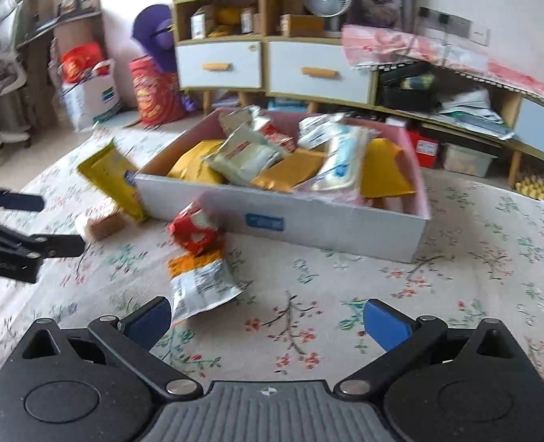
<question>How much larger is the depth of pixel (63,303) than that of pixel (253,364)? Give it in centimeters. Tell me briefly.</question>
<answer>How much farther pixel (63,303) is than pixel (253,364) from the camera: 3 centimetres.</answer>
<question>In this picture, how far from the camera is the crumpled red packet at (193,229)? Give it in centimeters. Tell me briefly.</question>
<answer>The crumpled red packet at (193,229) is at a depth of 21 centimetres.</answer>
<question>At what distance from the camera does pixel (44,226) appear? Give it in centimeters. Tell me briefly.</question>
<answer>Along the camera's viewing axis, pixel (44,226) is 28 centimetres out.</answer>
<question>Report the depth value at pixel (239,57). Give it in centimeters. Tell me briefly.</question>
<answer>Pixel (239,57) appears at a camera distance of 97 centimetres.</answer>
<question>pixel (285,280) further from lens than pixel (118,8)
Yes or no?</question>
<answer>no</answer>
